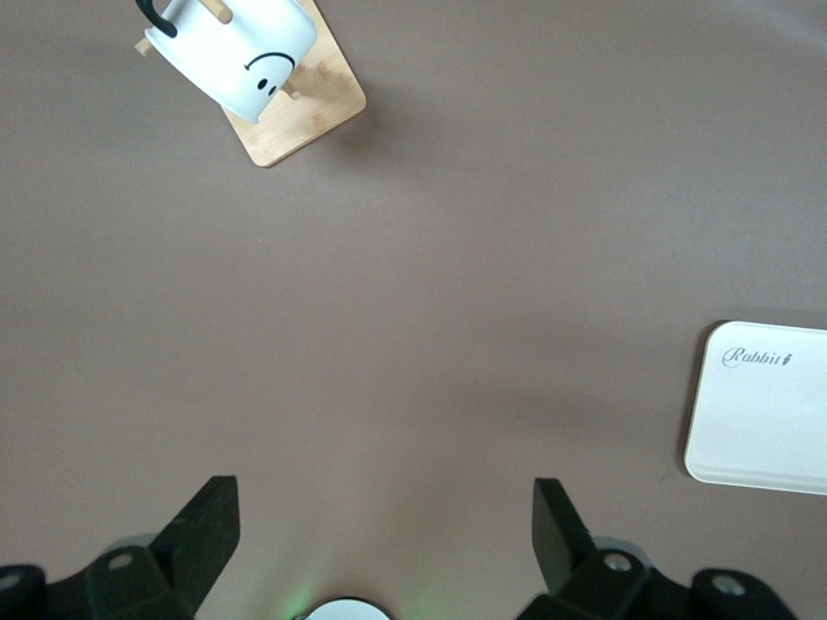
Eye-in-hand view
To set a cup down right next to the white cup at pixel (239, 61), which side of the image should it go on, left or right?
=> left
Before grasping, the arm should get the black handle at pixel (164, 26) into the image centre. Should the camera yaw left or right?
=> left
